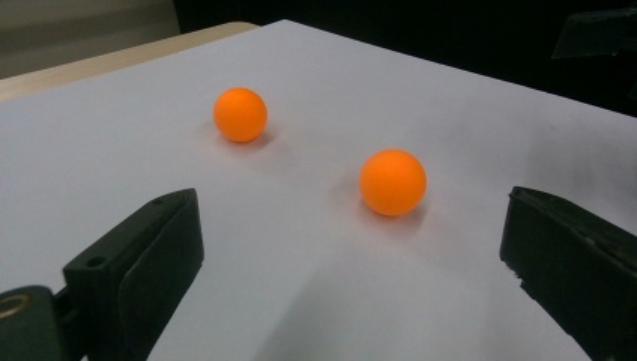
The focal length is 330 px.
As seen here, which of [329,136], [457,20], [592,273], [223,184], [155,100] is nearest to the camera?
[592,273]

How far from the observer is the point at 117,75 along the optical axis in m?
0.316

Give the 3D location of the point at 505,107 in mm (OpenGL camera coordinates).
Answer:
(193, 76, -335)

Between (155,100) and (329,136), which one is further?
(155,100)

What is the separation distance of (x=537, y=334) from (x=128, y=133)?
0.290m

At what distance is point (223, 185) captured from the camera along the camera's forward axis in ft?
0.705

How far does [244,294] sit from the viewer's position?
0.520 ft

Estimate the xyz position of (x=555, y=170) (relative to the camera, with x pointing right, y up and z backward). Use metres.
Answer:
(0.187, 0.008, -0.256)

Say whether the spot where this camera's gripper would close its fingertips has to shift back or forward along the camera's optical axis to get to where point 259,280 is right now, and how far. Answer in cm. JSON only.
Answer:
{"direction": "forward", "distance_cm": 5.1}

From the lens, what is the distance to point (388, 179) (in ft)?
0.596

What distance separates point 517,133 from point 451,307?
0.209 metres

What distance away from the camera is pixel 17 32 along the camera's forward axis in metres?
1.079

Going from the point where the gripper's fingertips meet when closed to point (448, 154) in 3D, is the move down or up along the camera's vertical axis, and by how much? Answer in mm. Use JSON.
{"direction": "up", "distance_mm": 29}

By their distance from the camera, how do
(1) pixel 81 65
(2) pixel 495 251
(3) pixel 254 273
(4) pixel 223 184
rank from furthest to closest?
(1) pixel 81 65 → (4) pixel 223 184 → (2) pixel 495 251 → (3) pixel 254 273

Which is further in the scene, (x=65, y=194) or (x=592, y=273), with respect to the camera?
(x=65, y=194)

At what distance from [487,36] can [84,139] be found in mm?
714

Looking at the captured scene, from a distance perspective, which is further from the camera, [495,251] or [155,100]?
[155,100]

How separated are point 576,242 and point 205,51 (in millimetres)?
402

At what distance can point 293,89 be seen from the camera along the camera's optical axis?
1.078 feet

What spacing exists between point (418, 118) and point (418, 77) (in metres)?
0.099

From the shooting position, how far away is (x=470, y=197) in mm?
225

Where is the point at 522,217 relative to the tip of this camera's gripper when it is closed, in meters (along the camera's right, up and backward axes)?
(0.039, -0.001, 0.036)

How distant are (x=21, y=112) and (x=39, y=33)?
1.219 m

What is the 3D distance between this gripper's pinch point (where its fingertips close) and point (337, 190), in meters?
0.107

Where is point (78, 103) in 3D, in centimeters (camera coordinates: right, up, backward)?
(-20.3, 6.6, -27.4)

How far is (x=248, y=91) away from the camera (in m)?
0.240

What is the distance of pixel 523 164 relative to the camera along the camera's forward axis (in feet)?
0.853
